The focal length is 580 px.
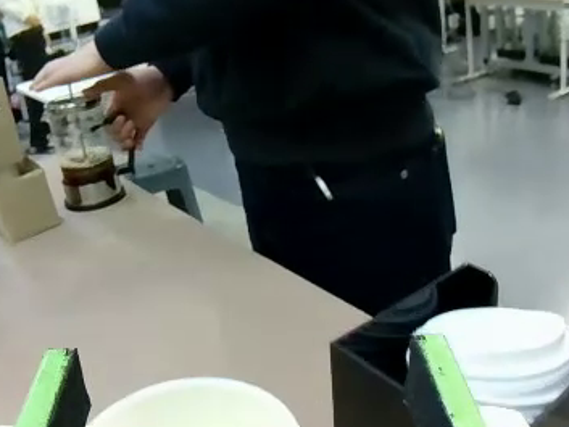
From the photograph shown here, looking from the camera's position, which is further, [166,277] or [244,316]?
[166,277]

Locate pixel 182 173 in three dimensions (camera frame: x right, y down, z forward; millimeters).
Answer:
(-446, -178, 2566)

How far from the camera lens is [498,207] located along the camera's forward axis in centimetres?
278.2

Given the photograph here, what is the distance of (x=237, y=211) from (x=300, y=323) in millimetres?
2467

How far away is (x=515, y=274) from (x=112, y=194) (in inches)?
71.37

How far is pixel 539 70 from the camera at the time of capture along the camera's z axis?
16.067ft

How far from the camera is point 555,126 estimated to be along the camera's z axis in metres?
3.73

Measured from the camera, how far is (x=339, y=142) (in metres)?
0.68

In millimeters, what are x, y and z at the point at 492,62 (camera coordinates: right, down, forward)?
(2018, -1425, 5288)

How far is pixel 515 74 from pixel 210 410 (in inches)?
217.23

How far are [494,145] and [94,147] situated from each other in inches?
124.12

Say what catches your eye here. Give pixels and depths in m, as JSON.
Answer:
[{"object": "black box", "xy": [379, 411], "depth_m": 0.273}]

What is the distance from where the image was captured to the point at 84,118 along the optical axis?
84.0cm

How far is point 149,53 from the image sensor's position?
67.3 cm

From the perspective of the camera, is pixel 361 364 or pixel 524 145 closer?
pixel 361 364

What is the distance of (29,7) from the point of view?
3.98 metres

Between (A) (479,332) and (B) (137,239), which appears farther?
(B) (137,239)

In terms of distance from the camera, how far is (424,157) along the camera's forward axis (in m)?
0.70
